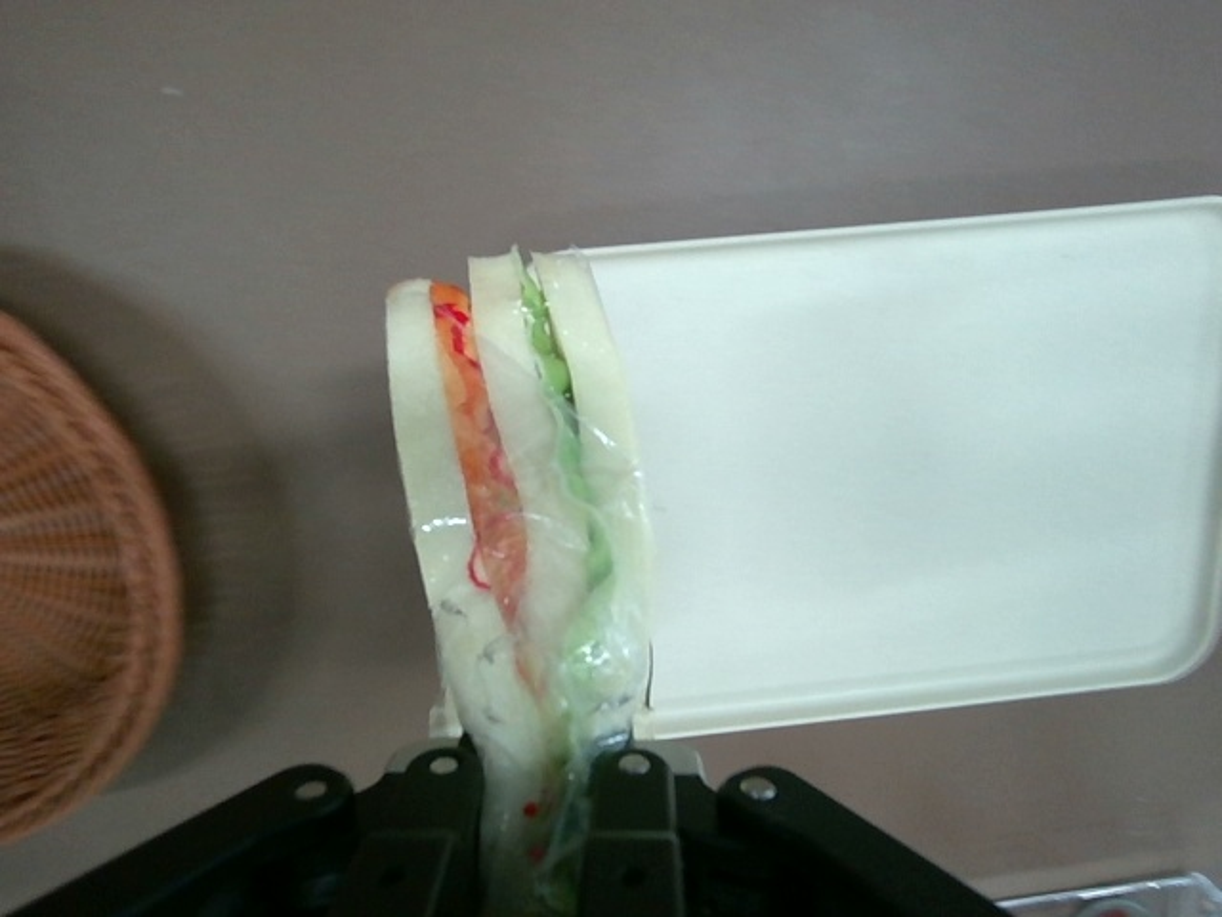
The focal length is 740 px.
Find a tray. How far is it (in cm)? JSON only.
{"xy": [917, 461], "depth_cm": 39.3}
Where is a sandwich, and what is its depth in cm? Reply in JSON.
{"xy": [518, 575], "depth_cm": 12.5}
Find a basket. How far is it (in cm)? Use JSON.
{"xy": [77, 595], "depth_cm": 37.3}
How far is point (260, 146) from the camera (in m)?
0.339
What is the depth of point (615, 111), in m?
0.343
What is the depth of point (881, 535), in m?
0.403
